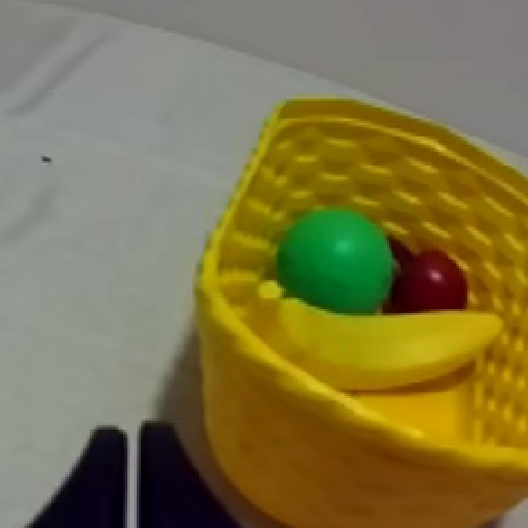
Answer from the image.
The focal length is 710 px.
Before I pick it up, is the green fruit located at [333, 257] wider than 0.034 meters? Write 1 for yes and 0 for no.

1

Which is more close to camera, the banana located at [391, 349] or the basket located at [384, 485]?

The basket is nearer the lens.

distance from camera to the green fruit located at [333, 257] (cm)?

About 36.3 centimeters.

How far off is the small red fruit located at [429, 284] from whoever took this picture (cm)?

Roughly 38.0 centimeters from the viewpoint.

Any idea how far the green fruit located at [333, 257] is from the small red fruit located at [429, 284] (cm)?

approx 6.6 centimeters

